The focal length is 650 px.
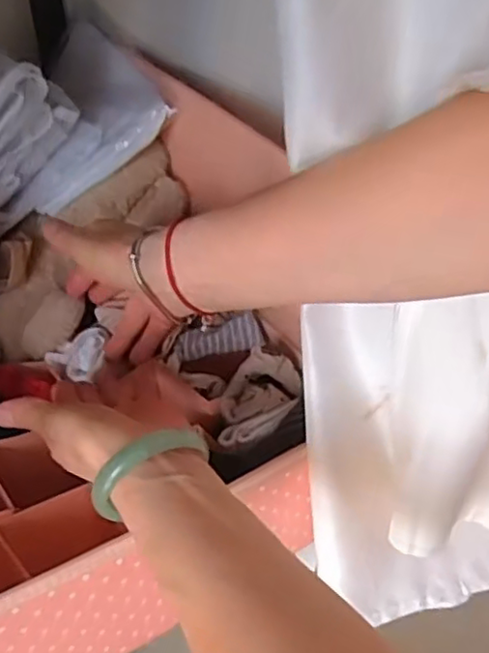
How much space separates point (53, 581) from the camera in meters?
0.328

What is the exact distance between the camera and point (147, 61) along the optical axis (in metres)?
0.591

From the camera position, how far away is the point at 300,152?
32.5cm

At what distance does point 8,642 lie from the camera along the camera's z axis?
0.333 meters

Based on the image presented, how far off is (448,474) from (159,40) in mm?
452

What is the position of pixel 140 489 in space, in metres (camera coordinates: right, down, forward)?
(-0.050, 0.080, 0.304)

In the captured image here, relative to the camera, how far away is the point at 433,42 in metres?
0.271

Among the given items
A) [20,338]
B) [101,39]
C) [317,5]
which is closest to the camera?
[317,5]

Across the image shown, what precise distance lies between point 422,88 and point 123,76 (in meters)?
0.367

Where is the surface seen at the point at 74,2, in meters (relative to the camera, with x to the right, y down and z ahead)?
(-0.165, -0.308, 0.671)

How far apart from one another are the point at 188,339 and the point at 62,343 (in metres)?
0.109

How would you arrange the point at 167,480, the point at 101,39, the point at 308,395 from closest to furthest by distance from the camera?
the point at 167,480
the point at 308,395
the point at 101,39

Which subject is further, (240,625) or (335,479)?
(335,479)

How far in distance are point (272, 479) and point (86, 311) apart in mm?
231

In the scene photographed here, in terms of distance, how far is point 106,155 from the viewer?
544 millimetres

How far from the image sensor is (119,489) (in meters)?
0.312

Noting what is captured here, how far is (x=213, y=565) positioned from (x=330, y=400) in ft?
0.532

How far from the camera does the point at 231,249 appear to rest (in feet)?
1.124

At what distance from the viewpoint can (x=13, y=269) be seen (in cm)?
51.6

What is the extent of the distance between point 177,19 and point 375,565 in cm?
46.8

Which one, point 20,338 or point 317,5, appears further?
point 20,338

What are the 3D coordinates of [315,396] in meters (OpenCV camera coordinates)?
(0.043, 0.044, 0.393)

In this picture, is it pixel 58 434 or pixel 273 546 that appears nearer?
pixel 273 546
